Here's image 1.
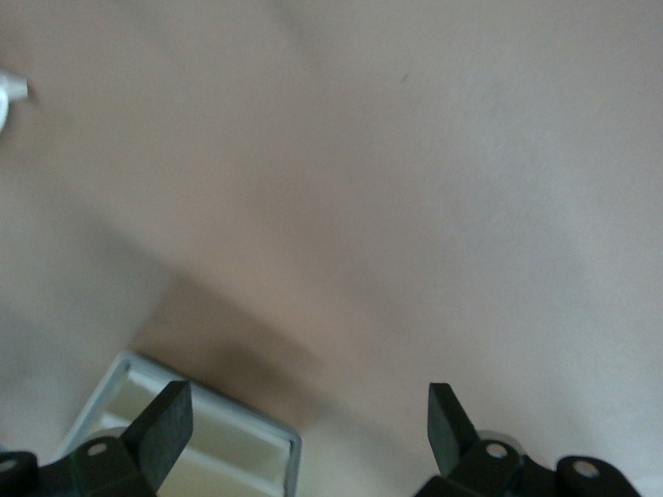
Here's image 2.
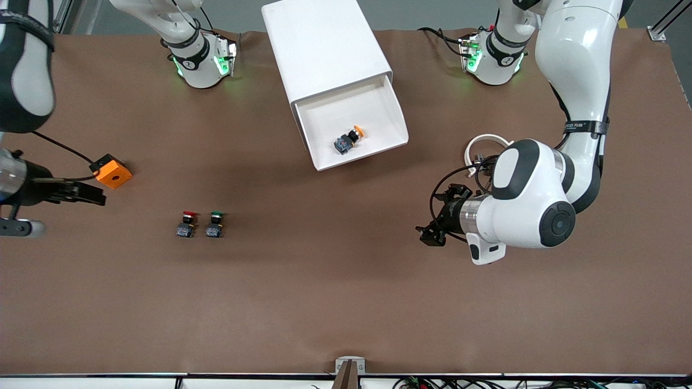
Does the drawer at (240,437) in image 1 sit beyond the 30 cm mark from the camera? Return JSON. {"result": true}
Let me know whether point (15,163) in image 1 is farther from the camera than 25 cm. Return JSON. {"result": true}
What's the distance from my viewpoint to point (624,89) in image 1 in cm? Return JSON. {"result_cm": 28.7}
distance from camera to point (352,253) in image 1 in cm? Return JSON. {"result_cm": 39.6}
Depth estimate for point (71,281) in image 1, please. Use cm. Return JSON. {"result_cm": 45.7}
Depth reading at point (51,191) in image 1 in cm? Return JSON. {"result_cm": 38.8}
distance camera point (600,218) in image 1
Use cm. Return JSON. {"result_cm": 34.8}
